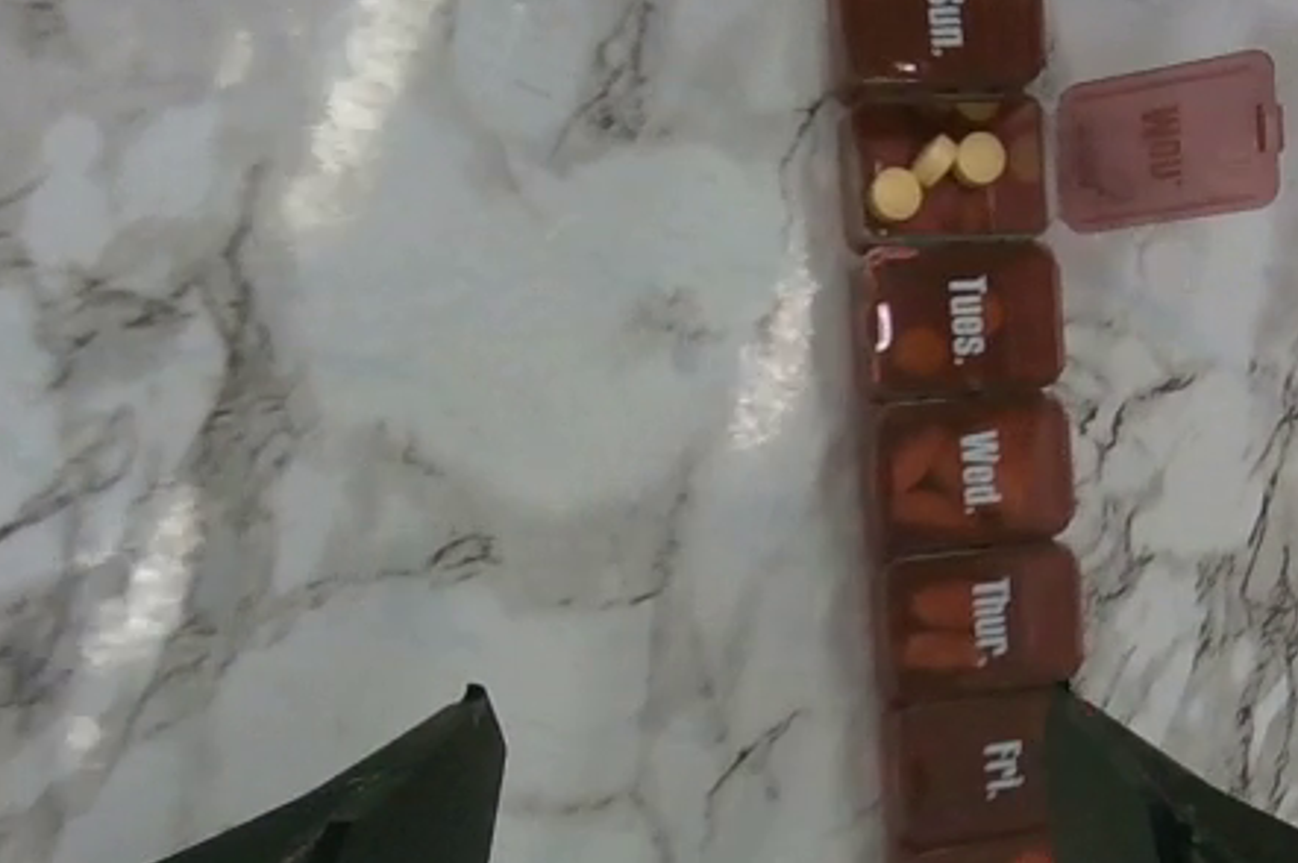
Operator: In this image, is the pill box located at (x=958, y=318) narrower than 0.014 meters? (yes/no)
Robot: no
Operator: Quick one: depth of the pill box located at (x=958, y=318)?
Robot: 0.22 meters
